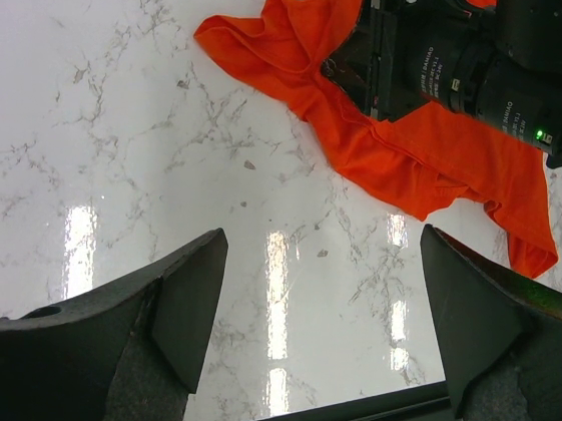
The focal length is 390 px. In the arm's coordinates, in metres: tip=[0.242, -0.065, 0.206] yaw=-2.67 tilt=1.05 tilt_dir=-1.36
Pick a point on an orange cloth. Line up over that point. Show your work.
Orange cloth: pixel (433, 157)
Where the gripper would land: (227, 235)
Offset right in the image: about 0.207 m
Offset up in the image: about 0.078 m
Image right, in the arm's axes = (cos(yaw), sin(yaw)) = (cos(-2.67), sin(-2.67)) = (-0.891, -0.454)
Image up, in the arm's axes = (-sin(yaw), cos(yaw)) = (0.454, -0.891)
Move = offset right * image right + offset up * image up = 0.207 * (-0.891, -0.454) + 0.078 * (0.454, -0.891) = (-0.149, -0.163) m
Target = tip + move = (0.242, -0.065) + (-0.149, -0.163) = (0.093, -0.228) m
Distance to move = sqrt((-0.149)^2 + (-0.163)^2) = 0.221 m
Lined up before moving (within 0.02 m)? 0.221 >= 0.02, so no
